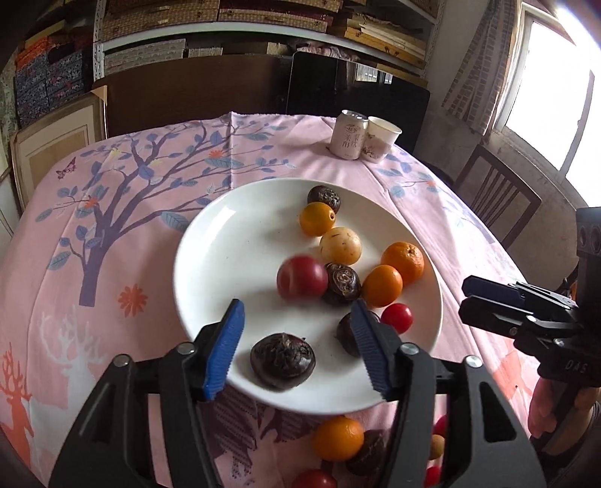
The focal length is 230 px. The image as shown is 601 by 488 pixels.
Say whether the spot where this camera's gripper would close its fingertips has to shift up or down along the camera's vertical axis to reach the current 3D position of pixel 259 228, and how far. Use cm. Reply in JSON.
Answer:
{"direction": "up", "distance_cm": 5.6}

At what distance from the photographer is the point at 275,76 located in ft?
2.83

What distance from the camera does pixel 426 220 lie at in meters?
0.34

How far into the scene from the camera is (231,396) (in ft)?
0.47

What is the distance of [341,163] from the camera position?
1.345ft

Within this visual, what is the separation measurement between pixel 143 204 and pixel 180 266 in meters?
0.15

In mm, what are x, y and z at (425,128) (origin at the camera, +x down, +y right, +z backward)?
(-834, 897, -1286)

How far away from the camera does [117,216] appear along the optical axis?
23.2 centimetres

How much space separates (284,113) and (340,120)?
77.3cm

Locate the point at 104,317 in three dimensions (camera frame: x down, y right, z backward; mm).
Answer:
(65, -180, -153)

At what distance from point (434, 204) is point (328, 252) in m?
0.28

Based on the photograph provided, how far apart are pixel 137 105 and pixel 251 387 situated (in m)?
1.14

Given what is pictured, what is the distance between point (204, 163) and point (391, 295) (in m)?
0.33

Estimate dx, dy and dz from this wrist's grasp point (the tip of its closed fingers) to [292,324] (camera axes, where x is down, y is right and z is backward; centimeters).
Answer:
(3.0, -0.3, -5.7)

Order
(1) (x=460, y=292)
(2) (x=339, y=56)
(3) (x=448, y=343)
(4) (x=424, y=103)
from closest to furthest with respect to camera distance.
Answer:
1. (3) (x=448, y=343)
2. (1) (x=460, y=292)
3. (2) (x=339, y=56)
4. (4) (x=424, y=103)

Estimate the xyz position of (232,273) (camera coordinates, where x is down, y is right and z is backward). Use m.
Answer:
(0.024, -0.060, -0.209)

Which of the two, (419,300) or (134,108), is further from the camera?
(134,108)

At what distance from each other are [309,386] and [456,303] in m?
0.21

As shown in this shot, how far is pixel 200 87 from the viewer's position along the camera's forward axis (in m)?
0.78

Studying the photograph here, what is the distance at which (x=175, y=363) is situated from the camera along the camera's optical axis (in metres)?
0.06

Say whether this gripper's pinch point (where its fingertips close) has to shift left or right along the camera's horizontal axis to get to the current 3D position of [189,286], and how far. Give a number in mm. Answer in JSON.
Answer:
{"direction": "left", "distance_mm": 85}

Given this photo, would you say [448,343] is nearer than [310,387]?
No

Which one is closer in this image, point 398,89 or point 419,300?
point 419,300

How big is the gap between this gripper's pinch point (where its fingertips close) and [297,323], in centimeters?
6.6

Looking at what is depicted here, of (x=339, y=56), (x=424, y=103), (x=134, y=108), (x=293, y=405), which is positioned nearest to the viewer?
(x=293, y=405)

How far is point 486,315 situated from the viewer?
0.327 ft

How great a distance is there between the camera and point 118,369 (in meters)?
0.05
